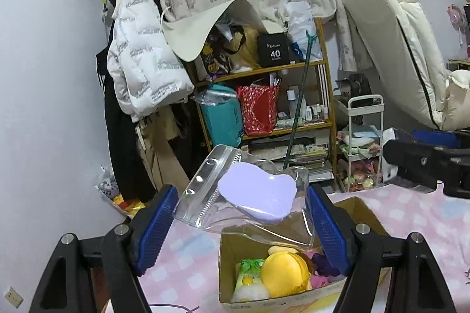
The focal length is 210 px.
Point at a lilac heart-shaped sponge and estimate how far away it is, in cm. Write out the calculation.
Location: (256, 188)
Opposite edges: (218, 180), (292, 204)
Size in pixels = sqrt((292 - 218)^2 + (204 - 180)^2) = 78 px
Real size ≈ 4.3 cm
Distance = focal length * real size / size in pixels = 210 * 4.3 / 78 = 11.6 cm
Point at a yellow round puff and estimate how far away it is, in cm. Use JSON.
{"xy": [283, 274], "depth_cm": 23.9}
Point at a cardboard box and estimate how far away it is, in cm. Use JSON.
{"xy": [278, 302], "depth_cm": 18.4}
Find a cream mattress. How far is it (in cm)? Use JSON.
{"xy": [398, 42], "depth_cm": 58.2}
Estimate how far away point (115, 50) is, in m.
0.709
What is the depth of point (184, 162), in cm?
111.9
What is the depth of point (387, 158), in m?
0.126
